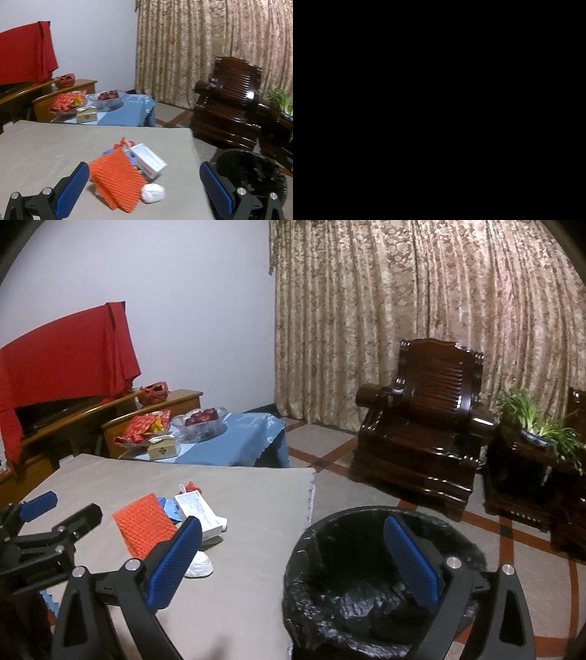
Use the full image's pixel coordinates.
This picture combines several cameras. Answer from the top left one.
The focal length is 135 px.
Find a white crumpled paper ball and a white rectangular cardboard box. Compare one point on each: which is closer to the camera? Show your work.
White crumpled paper ball: pixel (152, 193), depth ≈ 31.3 cm
White rectangular cardboard box: pixel (148, 160), depth ≈ 35.8 cm
Comparison: 31.3 < 35.8
Closer to the camera: white crumpled paper ball
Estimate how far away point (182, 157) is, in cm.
47.7
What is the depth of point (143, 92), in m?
2.712
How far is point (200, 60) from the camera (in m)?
1.838
